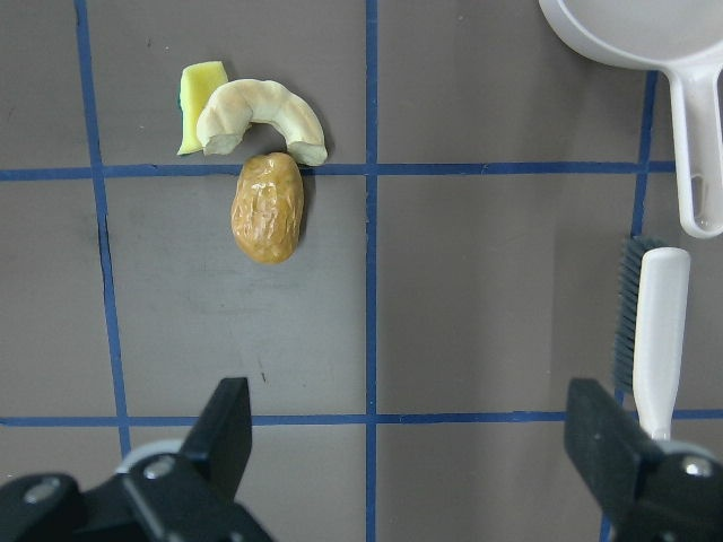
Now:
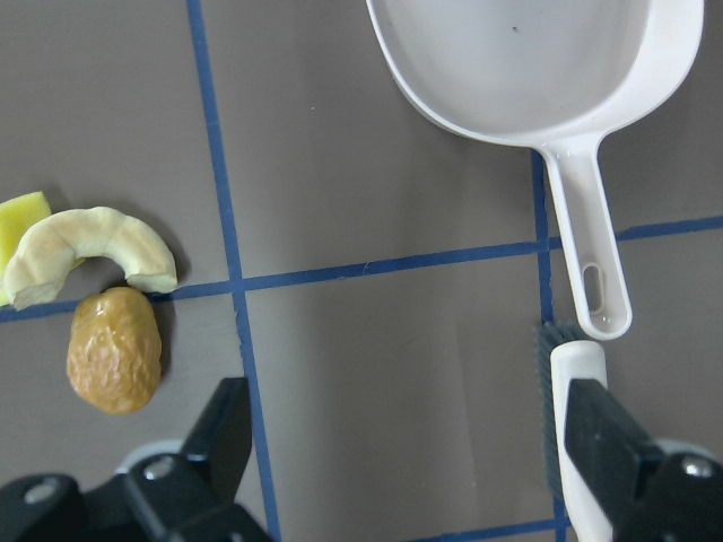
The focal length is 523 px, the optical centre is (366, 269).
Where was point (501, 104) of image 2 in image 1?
[626, 35]
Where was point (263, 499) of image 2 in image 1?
[369, 356]
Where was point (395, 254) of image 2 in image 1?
[513, 159]
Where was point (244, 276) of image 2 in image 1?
[378, 161]
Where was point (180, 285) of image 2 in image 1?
[326, 160]
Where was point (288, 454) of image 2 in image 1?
[396, 320]
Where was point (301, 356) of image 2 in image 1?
[418, 237]
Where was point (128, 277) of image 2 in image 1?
[289, 144]
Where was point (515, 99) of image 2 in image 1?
[639, 33]
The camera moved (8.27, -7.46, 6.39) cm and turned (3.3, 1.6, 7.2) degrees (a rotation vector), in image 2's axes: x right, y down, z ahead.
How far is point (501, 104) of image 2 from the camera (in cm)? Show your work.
Same point in image 1: (626, 35)
Lens distortion: small
Corrected for the turn = (626, 35) rotated by (-3.3, -1.6, -7.2) degrees = (574, 44)
Parallax in x = 574 - 501 = 73 px
Pixels from centre = 574 - 366 = 208 px
Depth = (focal length * move right - pixels from centre * move ahead) / parallax = (523 * 8.27 - 208 * 6.39) / 73 = (4325.21 - 1329.12) / 73 = 2996.09 / 73 = 41.0 cm
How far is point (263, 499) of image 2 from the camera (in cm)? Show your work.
Same point in image 1: (369, 356)
Lens distortion: small
Corrected for the turn = (369, 356) rotated by (-3.3, -1.6, -7.2) degrees = (367, 387)
Parallax in y = 387 - 499 = -112 px
Pixels from centre = 387 - 269 = 118 px
Depth = (focal length * move down - pixels from centre * move ahead) / parallax = (523 * (-7.46) - 118 * 6.39) / (-112) = (-3901.58 - 754.02) / (-112) = -4655.6 / (-112) = 41.6 cm
